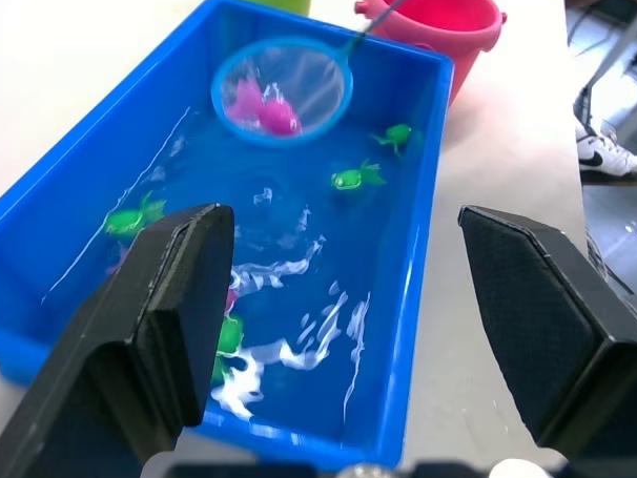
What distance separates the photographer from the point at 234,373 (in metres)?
0.22

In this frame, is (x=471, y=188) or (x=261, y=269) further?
(x=471, y=188)

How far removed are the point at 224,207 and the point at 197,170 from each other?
0.753 feet

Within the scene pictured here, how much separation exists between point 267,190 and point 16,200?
15.0 cm

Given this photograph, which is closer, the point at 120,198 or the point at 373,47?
the point at 120,198

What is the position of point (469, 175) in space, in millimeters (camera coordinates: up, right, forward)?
(57, 135, 372)

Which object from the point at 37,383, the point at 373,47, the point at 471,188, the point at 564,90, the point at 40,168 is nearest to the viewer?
the point at 37,383

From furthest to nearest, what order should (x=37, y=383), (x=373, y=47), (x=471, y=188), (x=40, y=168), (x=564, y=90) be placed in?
1. (x=564, y=90)
2. (x=471, y=188)
3. (x=373, y=47)
4. (x=40, y=168)
5. (x=37, y=383)

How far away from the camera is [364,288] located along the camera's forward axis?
0.26 m

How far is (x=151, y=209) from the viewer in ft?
0.88

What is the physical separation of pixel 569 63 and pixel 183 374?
644 millimetres

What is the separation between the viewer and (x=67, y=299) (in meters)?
0.23

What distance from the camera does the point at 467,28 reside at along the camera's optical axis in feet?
1.26

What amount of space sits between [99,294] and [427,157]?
0.706 ft

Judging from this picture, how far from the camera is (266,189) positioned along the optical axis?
29.8 centimetres

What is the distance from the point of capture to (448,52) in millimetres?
319

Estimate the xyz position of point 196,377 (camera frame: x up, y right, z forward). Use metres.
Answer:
(-0.022, -0.020, 0.068)

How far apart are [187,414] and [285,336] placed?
164 mm

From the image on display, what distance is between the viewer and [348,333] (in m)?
0.24

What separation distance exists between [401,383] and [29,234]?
0.18 m

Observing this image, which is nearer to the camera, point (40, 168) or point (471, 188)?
point (40, 168)

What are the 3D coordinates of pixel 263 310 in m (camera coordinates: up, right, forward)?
(-0.041, -0.032, 0.240)

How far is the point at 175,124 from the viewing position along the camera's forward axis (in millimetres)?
291
